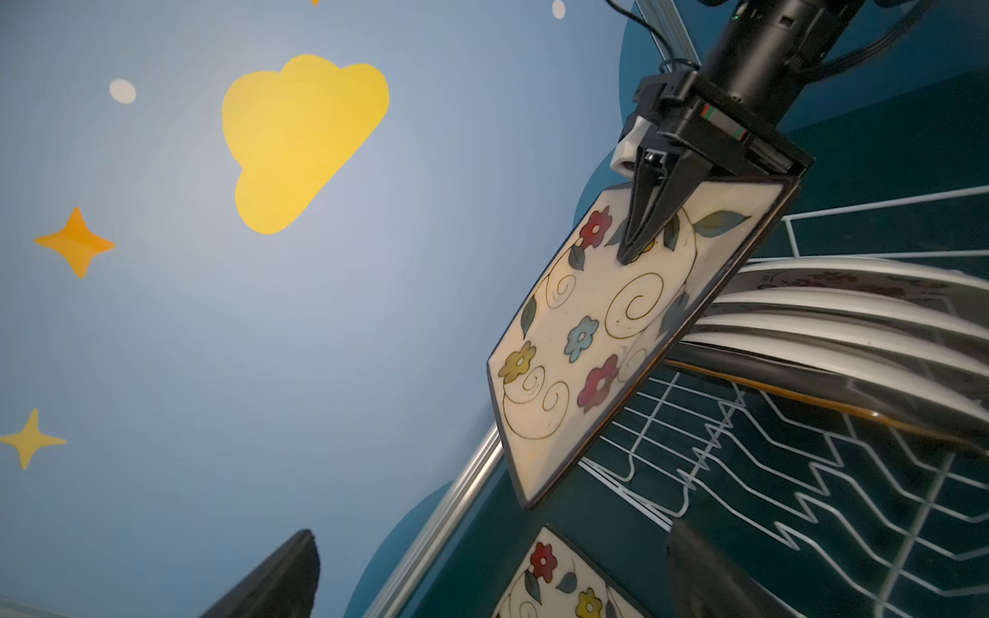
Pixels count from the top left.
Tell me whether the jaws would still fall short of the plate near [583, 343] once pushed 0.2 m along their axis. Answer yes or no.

No.

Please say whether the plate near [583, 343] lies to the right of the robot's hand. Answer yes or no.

Yes.

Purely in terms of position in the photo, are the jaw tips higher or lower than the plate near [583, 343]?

Lower.

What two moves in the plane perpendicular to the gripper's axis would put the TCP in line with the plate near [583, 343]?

0.076 m to the right / 0.032 m down.

